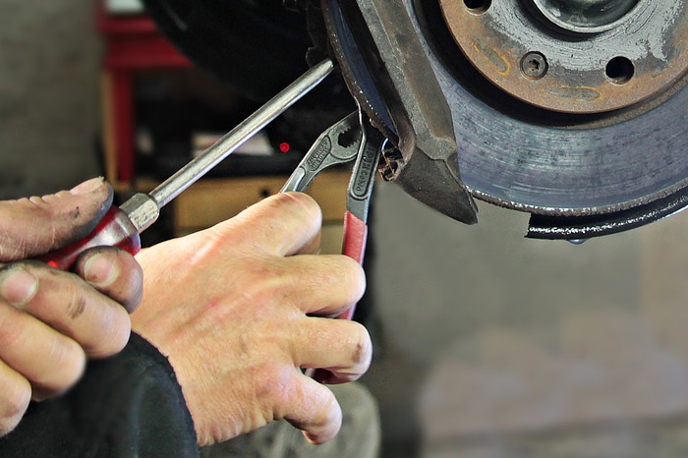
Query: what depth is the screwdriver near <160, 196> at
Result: Approx. 65.8 centimeters
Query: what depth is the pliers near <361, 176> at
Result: Approx. 69.0 centimeters
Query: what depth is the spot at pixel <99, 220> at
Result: Approx. 65.1 centimeters
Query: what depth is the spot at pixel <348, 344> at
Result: Approx. 70.6 centimeters
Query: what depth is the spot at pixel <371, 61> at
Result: Approx. 68.4 centimeters
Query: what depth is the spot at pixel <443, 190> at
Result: Approx. 67.9 centimeters
